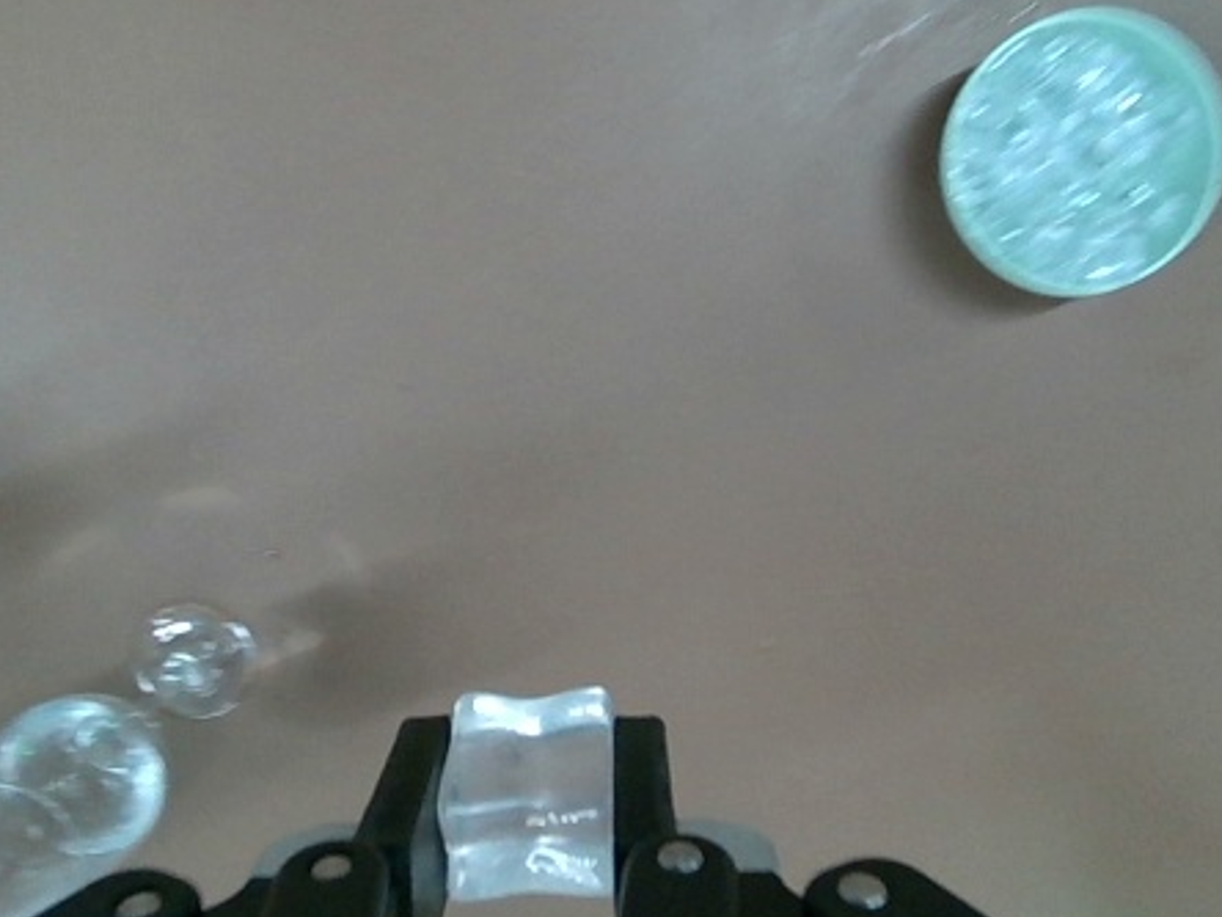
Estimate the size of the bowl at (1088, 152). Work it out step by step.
True span ~ 14.1 cm
Edge pixels: (967, 247), (1203, 58)
Span in the image = sqrt((1203 - 967)**2 + (247 - 58)**2) = 302 px
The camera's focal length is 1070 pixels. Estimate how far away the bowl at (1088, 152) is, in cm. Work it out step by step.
Distance = focal length * true span / span in the image = 1070 * 14.1 / 302 = 50.0 cm
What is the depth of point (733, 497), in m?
0.594
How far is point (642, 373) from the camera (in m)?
0.585
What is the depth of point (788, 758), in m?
0.618
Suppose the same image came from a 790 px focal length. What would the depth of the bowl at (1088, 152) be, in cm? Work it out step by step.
Distance = focal length * true span / span in the image = 790 * 14.1 / 302 = 36.9 cm
